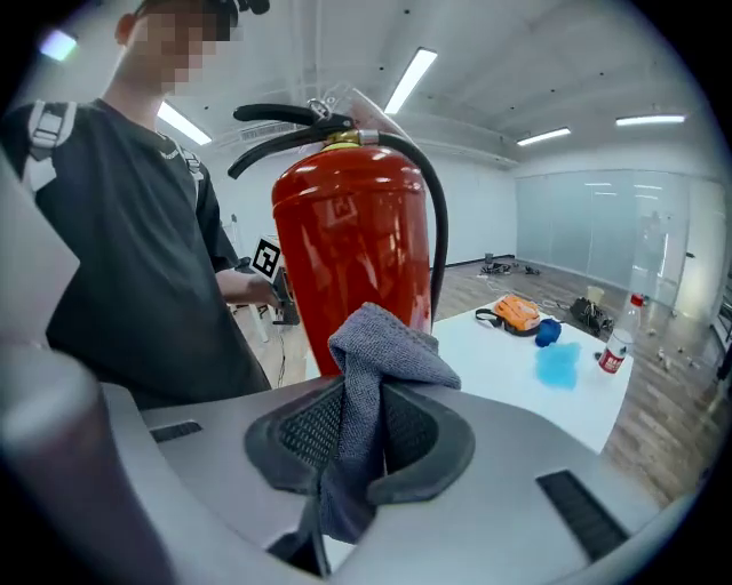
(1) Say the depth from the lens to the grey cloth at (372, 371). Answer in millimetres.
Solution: 93 mm.
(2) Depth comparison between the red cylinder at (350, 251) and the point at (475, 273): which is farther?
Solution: The point at (475, 273).
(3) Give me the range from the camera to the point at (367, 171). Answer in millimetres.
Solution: 91 mm.
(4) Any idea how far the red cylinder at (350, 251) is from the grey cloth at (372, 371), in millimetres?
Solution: 71 mm.
